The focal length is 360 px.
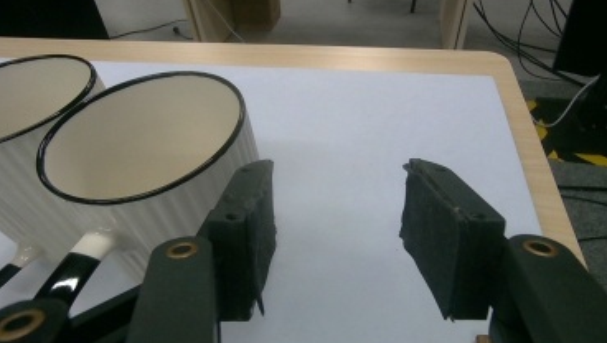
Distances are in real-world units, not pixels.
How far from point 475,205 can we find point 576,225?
1.17 meters

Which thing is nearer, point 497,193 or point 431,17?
point 497,193

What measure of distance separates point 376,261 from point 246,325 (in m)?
0.08

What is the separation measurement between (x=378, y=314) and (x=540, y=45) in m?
1.97

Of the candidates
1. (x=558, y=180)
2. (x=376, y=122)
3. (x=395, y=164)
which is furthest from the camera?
(x=558, y=180)

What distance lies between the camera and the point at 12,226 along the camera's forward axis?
0.613 feet

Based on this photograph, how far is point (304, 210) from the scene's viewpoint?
0.24 meters

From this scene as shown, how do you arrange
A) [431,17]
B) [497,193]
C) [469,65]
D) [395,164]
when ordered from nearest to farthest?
[497,193] < [395,164] < [469,65] < [431,17]

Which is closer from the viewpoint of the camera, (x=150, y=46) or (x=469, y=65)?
(x=469, y=65)

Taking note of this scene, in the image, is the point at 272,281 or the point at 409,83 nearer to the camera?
the point at 272,281

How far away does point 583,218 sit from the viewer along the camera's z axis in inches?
39.18

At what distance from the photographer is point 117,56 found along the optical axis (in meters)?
0.47

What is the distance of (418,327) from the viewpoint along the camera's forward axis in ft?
0.59

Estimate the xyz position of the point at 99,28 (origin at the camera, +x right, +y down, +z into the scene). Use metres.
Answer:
(-0.804, -0.564, 1.406)

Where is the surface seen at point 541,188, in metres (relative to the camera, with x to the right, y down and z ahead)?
(0.171, 0.012, 0.253)

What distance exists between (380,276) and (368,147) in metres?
0.11

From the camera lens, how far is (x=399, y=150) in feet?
0.88

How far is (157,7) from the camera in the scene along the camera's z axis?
2.41 m

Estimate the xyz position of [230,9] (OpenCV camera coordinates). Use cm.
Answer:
(-40.3, -89.4, 195.1)

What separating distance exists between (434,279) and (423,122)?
0.733ft

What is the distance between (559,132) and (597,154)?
13.4 cm

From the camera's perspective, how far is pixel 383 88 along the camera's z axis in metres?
0.33

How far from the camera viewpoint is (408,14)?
2047mm
